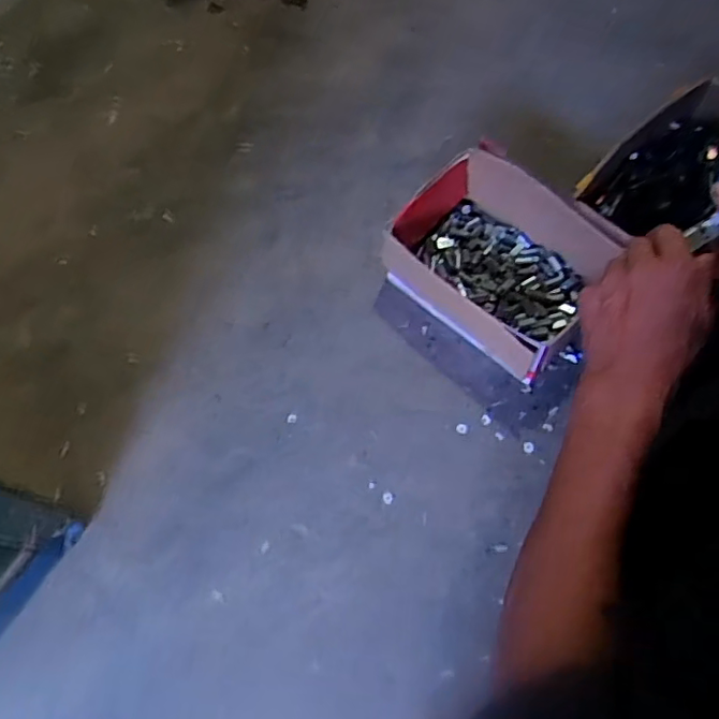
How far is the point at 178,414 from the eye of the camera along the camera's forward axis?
48.94 inches

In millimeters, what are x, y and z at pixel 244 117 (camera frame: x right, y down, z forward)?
(-267, -560, 1462)

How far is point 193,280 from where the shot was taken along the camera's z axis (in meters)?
1.329

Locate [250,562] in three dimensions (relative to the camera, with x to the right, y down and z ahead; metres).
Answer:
(-0.194, 0.363, 1.127)

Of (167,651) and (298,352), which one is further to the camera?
(298,352)

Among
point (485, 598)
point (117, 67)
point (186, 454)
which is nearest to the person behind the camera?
point (485, 598)

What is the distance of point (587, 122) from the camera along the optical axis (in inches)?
69.58

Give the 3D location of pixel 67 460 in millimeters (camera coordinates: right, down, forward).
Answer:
(-546, 189, 1180)

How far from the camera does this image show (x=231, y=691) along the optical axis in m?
1.028

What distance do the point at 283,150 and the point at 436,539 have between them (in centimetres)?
91.4

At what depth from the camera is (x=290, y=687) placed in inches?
40.18

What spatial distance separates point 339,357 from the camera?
4.188 ft

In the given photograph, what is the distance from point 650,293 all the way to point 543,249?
0.834 metres

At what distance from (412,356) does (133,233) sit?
2.138ft

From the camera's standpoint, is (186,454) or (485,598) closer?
(485,598)

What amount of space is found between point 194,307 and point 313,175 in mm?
414

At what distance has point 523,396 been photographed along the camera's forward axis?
1.199 m

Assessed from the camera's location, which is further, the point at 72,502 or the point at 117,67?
the point at 117,67

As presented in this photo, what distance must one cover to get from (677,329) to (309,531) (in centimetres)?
83.9

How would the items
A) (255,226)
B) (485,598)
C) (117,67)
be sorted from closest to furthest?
1. (485,598)
2. (255,226)
3. (117,67)

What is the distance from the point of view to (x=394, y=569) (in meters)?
1.108

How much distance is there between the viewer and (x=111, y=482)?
1.182 meters

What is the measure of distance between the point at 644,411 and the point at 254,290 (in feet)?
3.358
